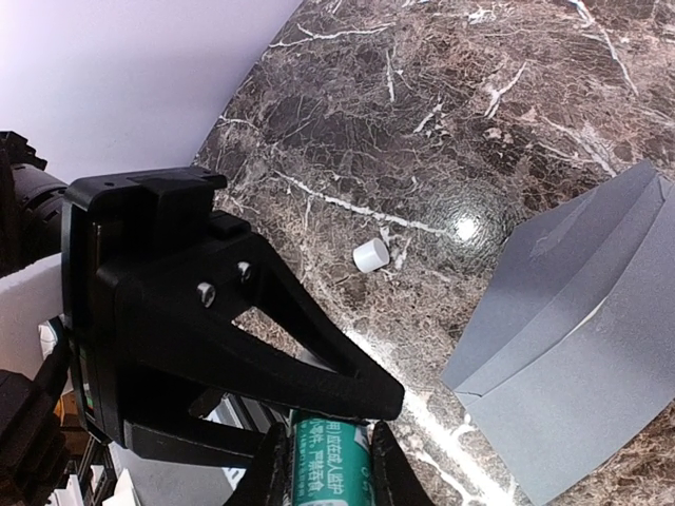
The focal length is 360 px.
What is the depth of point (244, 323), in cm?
40.9
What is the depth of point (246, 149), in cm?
51.7
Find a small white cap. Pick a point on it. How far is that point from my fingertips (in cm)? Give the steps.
Where the fingertips would meet: at (329, 437), depth ≈ 9.4 cm
Small white cap: at (371, 255), depth ≈ 29.6 cm
Forward = object depth - fingertip depth = 29.6 - 9.4 = 20.2 cm
Right of the fingertips ≈ 3.6 cm
Down from the fingertips ≈ -5.0 cm
Straight-line distance = sqrt(forward^2 + right^2 + down^2) = sqrt(20.2^2 + 3.6^2 + (-5.0)^2) = 21.1 cm
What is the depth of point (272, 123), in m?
0.489
